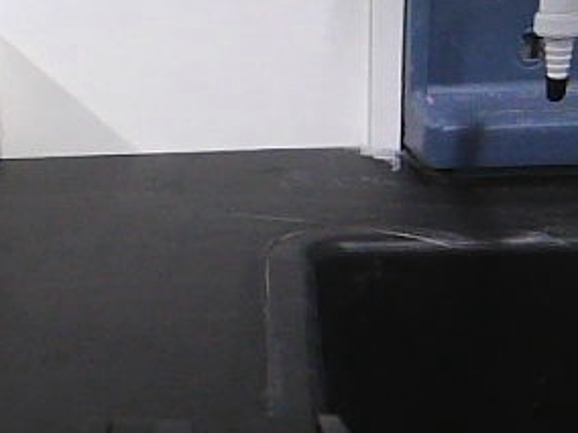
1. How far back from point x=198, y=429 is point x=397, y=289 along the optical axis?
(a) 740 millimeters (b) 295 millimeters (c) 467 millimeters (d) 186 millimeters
(d) 186 millimeters
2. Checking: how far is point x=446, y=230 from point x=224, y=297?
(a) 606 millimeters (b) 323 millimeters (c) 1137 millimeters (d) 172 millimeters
(d) 172 millimeters
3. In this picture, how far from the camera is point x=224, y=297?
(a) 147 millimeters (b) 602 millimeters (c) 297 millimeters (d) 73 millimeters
(b) 602 millimeters
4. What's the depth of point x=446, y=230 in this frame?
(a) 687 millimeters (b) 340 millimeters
(a) 687 millimeters
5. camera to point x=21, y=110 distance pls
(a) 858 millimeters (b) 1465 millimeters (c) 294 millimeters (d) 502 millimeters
(a) 858 millimeters
